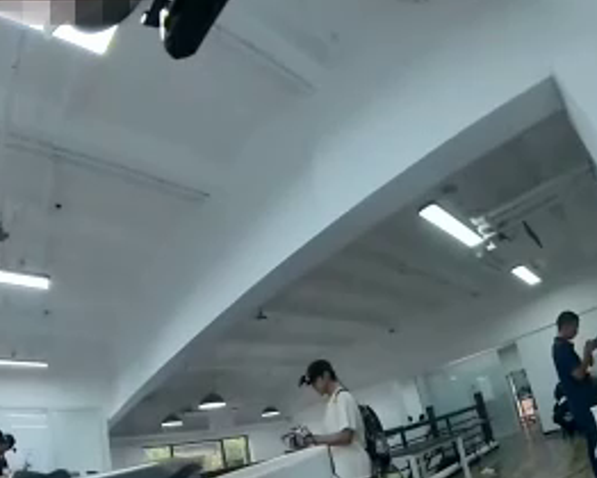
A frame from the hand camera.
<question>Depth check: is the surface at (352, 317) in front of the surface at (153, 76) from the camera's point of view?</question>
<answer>No.</answer>
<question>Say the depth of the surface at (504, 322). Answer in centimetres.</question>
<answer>428 centimeters.</answer>
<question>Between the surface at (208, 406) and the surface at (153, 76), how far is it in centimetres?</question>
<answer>485 centimeters.</answer>
